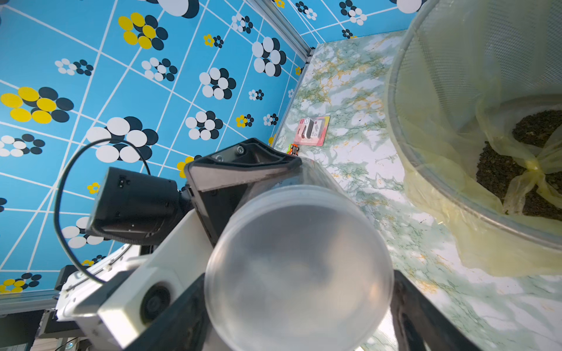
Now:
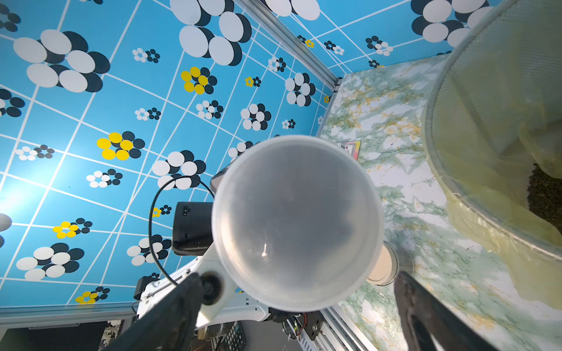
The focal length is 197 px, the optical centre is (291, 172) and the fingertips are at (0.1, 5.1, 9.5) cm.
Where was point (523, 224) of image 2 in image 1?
[473, 194]
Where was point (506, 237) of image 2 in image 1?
[457, 207]
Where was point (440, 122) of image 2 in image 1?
[404, 87]
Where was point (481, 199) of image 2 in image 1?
[436, 168]
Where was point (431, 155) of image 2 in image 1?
[392, 122]
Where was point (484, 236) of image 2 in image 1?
[436, 207]
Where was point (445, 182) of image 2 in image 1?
[403, 151]
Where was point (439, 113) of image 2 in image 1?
[404, 77]
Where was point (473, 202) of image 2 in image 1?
[429, 171]
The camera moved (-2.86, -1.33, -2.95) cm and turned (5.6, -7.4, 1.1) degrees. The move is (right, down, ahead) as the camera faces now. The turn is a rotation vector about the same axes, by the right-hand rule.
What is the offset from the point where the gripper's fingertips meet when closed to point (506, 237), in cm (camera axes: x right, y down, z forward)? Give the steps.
Match in image 1: (457, 207)
Lens distortion: small
With the camera's turn undone = (457, 207) rotated by (-5.6, 7.4, -1.1) degrees = (512, 229)
Disparity in y = 229 - 237 = -8 px, too small to triangulate
Depth ≈ 15.8 cm
Right of the camera ≈ 17.3 cm
Down from the camera ≈ 5.0 cm
From the fingertips = (right, down, depth) - fingertips = (17.3, 5.0, 15.8) - (0.1, 5.1, 9.5) = (17.2, -0.1, 6.3) cm
Is that point where the fingertips would close? no
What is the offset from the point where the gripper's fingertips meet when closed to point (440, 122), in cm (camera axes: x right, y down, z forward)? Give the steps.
Match in image 1: (404, 87)
Lens distortion: small, but non-square pixels can throw off triangulation
Depth ≈ 23.8 cm
Right of the camera ≈ 17.9 cm
Down from the camera ≈ -5.6 cm
From the fingertips = (right, down, depth) - fingertips = (17.9, -5.6, 23.8) - (0.1, 5.1, 9.5) = (17.8, -10.7, 14.3) cm
Is that point where the fingertips would close? no
